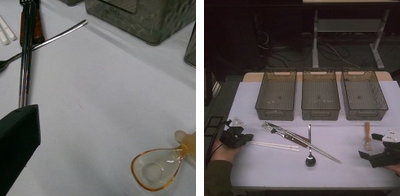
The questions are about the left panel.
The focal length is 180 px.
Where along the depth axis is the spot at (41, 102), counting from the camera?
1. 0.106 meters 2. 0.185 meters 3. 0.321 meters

2

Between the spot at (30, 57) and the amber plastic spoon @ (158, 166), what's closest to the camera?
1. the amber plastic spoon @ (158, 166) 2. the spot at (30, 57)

1

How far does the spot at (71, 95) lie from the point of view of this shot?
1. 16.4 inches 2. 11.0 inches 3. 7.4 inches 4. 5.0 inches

3

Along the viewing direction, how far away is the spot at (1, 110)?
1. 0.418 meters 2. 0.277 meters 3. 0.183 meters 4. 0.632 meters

3

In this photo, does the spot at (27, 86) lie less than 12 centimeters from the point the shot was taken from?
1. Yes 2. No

2

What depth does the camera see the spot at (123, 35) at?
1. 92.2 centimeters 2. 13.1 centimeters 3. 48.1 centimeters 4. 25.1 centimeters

4

